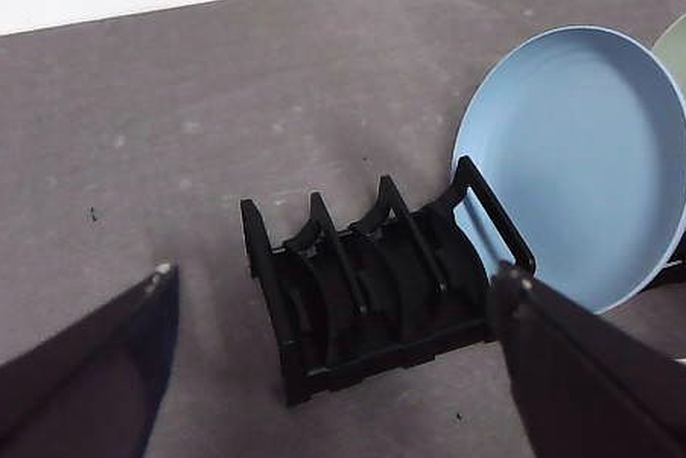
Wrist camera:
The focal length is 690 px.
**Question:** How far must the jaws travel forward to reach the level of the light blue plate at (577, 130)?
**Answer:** Estimated 358 mm.

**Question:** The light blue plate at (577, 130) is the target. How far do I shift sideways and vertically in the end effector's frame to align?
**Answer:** Go 173 mm to the right and 92 mm down.

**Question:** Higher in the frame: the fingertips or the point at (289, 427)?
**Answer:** In the frame, the fingertips appear higher than the point at (289, 427).

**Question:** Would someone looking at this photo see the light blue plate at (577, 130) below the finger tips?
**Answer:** No.

